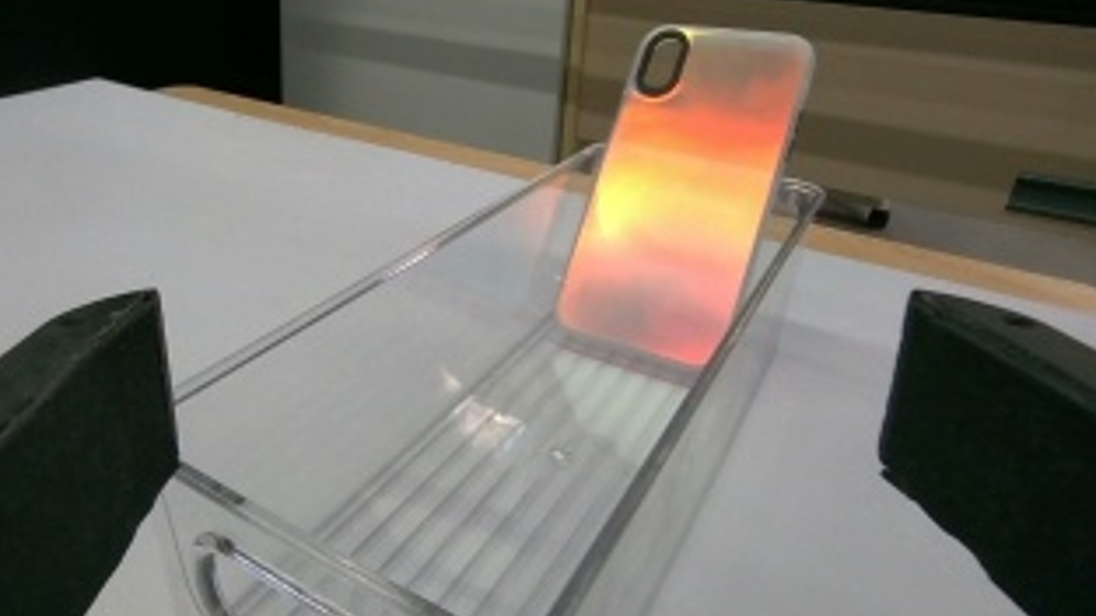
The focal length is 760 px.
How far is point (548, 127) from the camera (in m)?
1.65
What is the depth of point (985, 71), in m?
1.20
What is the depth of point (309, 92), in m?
1.97
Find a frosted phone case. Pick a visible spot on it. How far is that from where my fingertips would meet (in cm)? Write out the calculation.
Where the fingertips would meet: at (516, 312), depth ≈ 11.2 cm
Frosted phone case: at (719, 82), depth ≈ 32.1 cm
Ahead = object depth - fingertip depth = 32.1 - 11.2 = 20.9 cm
Right of the fingertips ≈ 10.2 cm
Down from the fingertips ≈ -8.5 cm
Straight-line distance = sqrt(ahead^2 + right^2 + down^2) = sqrt(20.9^2 + 10.2^2 + (-8.5)^2) = 24.8 cm
